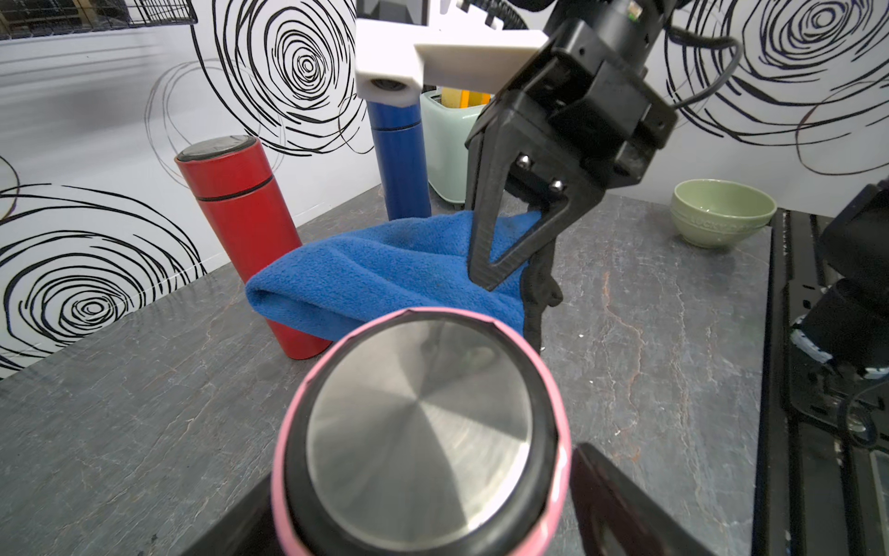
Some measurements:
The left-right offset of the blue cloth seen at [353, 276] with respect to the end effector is 4.5 centimetres to the left.
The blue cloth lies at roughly 15.6 centimetres from the camera.
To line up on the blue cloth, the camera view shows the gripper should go up.
